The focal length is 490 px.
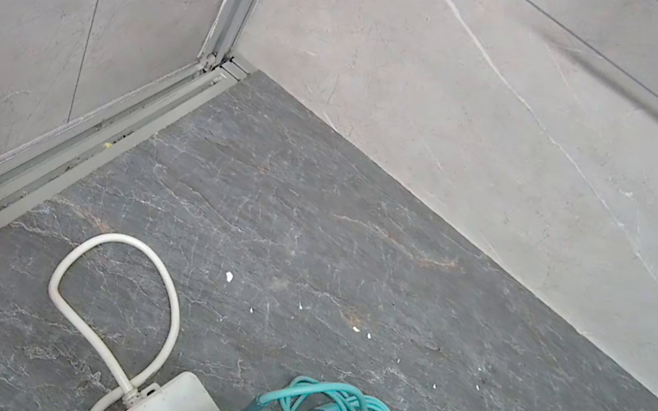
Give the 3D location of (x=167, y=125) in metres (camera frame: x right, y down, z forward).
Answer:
(-0.172, -0.080, 0.496)

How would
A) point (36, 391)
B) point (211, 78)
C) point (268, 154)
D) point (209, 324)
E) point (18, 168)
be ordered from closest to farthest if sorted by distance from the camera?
point (36, 391) < point (209, 324) < point (18, 168) < point (268, 154) < point (211, 78)

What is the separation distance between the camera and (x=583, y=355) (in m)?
0.670

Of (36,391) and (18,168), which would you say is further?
(18,168)

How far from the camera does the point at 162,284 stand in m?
0.364

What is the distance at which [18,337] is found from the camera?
269 millimetres

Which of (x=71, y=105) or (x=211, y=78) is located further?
(x=211, y=78)

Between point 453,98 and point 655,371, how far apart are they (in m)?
0.415

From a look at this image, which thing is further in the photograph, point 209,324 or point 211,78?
point 211,78

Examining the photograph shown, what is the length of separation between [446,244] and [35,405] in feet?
1.693

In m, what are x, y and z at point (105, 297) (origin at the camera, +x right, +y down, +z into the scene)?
(-0.164, 0.063, 0.326)

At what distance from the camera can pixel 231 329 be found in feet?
1.239

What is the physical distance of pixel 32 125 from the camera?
1.379 feet

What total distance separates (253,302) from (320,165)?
0.796 ft

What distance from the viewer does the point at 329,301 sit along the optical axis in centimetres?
46.5

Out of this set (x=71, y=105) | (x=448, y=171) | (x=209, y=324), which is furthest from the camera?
(x=448, y=171)

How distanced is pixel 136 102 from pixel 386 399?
1.364 feet

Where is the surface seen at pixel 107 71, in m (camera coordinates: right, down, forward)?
(-0.238, -0.136, 0.492)

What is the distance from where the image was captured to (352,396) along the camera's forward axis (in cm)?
39.3

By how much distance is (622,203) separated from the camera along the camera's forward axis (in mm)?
661

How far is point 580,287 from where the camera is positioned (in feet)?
2.338

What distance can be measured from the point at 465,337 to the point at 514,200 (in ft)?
0.691

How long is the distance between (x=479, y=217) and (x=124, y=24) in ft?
1.634
